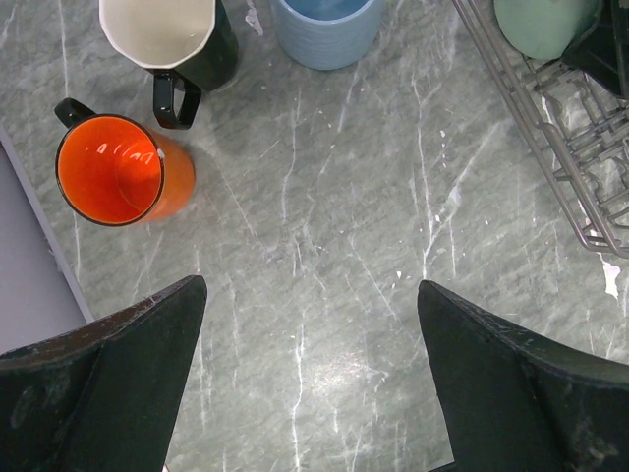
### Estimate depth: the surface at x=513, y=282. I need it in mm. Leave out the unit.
385

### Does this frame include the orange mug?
Yes

